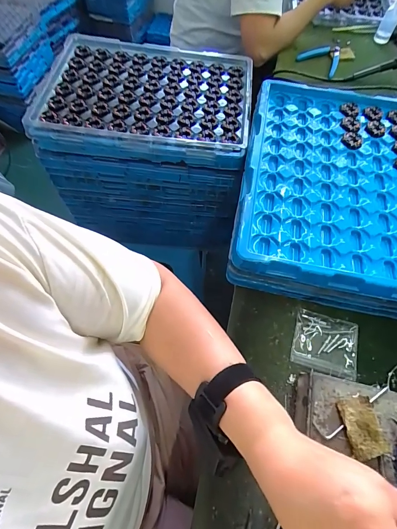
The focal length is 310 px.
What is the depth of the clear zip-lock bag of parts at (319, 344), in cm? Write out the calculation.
Endpoints: (293, 336), (357, 353)
Actual size ≈ 8.4 cm
Size in pixels = sqrt((357 - 293)^2 + (353 - 336)^2) = 66 px
Depth = focal length * actual size / size in pixels = 310 * 8.4 / 66 = 39.5 cm
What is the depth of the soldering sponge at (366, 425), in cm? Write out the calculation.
Endpoints: (351, 397), (371, 460)
Actual size ≈ 6.4 cm
Size in pixels = sqrt((371 - 351)^2 + (460 - 397)^2) = 66 px
Depth = focal length * actual size / size in pixels = 310 * 6.4 / 66 = 30.1 cm
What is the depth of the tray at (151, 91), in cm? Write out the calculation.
Endpoints: (31, 103), (248, 133)
Actual size ≈ 40.3 cm
Size in pixels = sqrt((248 - 31)^2 + (133 - 103)^2) = 219 px
Depth = focal length * actual size / size in pixels = 310 * 40.3 / 219 = 57.0 cm
